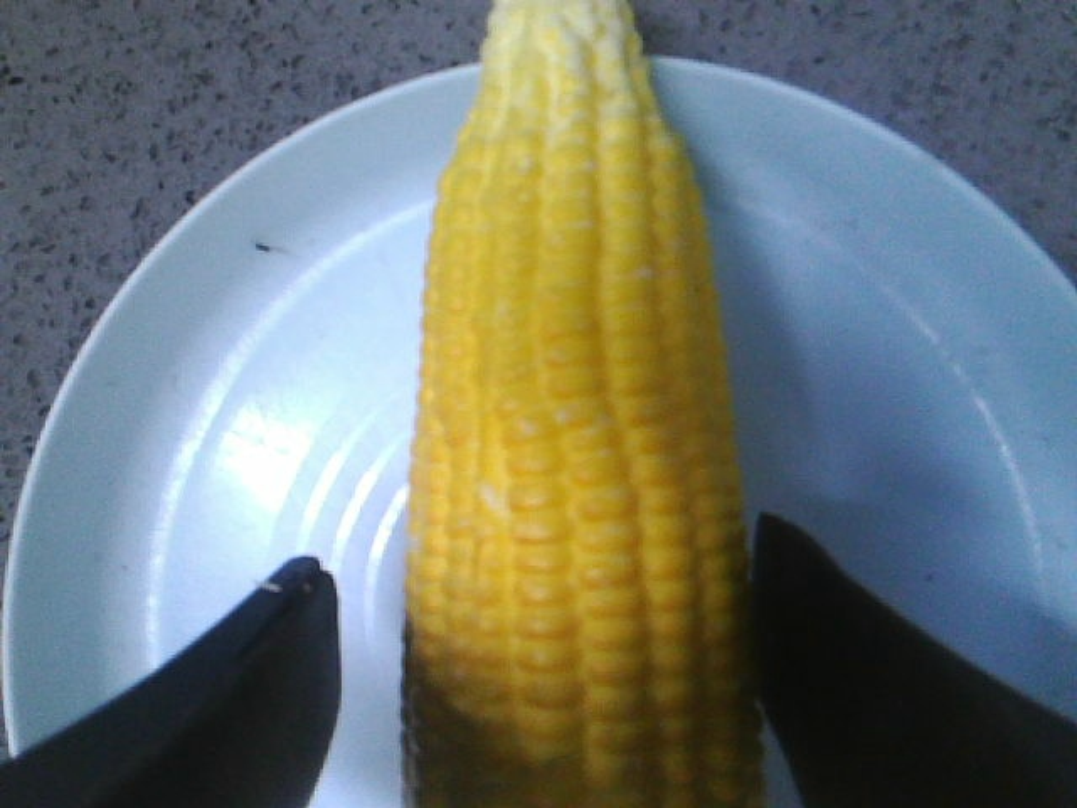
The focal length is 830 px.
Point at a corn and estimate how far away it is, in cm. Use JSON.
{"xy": [578, 674], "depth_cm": 9.7}
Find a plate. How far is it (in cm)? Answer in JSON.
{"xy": [226, 436], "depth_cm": 15.1}
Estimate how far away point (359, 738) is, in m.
0.15
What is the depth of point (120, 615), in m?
0.15
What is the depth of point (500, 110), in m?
0.12
